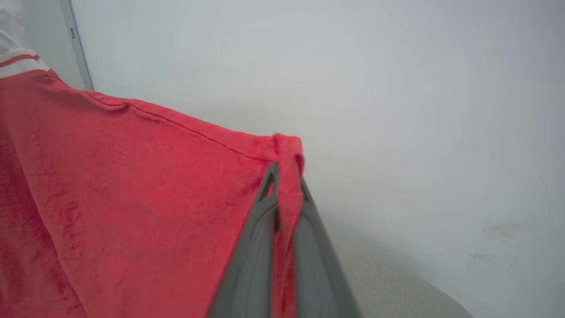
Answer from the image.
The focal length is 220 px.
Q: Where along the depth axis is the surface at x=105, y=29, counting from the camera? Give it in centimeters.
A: Approx. 72.5 cm.
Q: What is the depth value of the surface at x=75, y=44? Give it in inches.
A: Approx. 32.5 in.
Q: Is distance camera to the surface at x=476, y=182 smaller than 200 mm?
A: No.
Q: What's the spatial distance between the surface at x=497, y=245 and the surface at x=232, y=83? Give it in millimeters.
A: Approx. 722 mm.
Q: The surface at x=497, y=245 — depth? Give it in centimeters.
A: Approx. 43.7 cm.
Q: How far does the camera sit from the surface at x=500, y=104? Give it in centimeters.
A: Approx. 35.3 cm.
